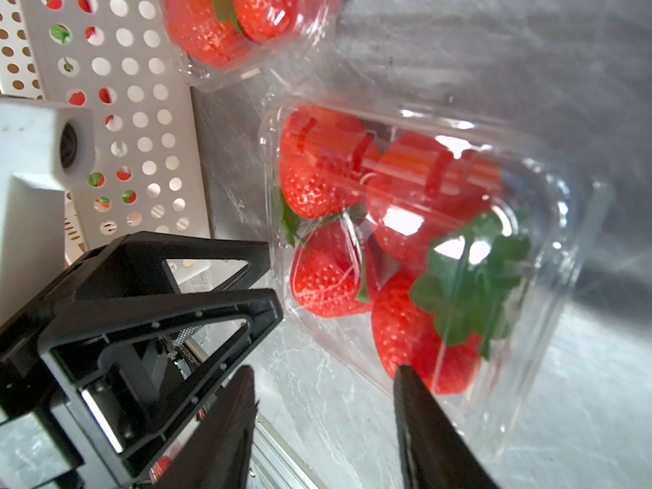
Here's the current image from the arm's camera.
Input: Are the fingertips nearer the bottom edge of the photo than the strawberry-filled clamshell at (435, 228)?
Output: Yes.
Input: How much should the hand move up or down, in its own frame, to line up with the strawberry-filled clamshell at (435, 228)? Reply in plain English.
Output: You'd move 40 millimeters up.
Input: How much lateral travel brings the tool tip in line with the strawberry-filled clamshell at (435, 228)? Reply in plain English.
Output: I'd say 31 millimeters right.
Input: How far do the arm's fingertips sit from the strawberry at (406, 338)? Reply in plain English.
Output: roughly 30 millimeters
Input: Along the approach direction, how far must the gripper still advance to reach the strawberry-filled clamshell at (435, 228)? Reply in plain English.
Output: About 16 millimeters along the axis.
